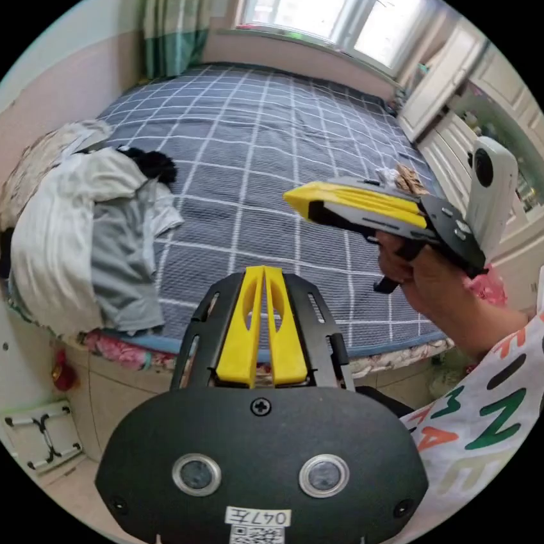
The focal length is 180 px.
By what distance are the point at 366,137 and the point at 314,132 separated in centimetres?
44.3

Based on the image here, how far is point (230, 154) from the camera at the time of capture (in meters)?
0.59

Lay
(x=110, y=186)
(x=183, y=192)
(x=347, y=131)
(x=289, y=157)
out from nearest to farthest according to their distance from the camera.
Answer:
(x=110, y=186) → (x=183, y=192) → (x=289, y=157) → (x=347, y=131)

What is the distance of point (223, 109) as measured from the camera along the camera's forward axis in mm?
686

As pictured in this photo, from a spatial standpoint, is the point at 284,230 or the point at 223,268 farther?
the point at 284,230

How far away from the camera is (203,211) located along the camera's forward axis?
504 mm

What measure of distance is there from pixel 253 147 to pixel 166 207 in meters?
0.44

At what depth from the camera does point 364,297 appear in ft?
1.82

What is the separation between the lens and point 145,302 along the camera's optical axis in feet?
1.27

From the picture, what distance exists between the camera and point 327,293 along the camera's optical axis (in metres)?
0.53

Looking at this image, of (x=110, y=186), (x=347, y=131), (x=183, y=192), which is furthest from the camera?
(x=347, y=131)

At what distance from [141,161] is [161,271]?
36.7 centimetres

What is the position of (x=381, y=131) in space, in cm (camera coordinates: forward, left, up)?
(101.9, -89.2, 110.7)

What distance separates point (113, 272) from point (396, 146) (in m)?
1.77

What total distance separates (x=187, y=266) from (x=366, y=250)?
0.60 metres

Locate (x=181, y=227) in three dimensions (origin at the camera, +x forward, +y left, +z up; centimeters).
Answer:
(47.3, 26.3, 12.8)

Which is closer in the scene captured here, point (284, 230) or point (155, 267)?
point (155, 267)

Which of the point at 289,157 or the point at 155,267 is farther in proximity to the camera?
the point at 289,157

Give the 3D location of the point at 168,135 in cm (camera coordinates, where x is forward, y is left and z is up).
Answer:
(56.4, 44.5, 59.2)

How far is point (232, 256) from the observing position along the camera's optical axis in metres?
0.49

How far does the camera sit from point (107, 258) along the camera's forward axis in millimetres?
324

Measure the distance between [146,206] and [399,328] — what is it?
36.88 inches

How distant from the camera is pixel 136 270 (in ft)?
1.26
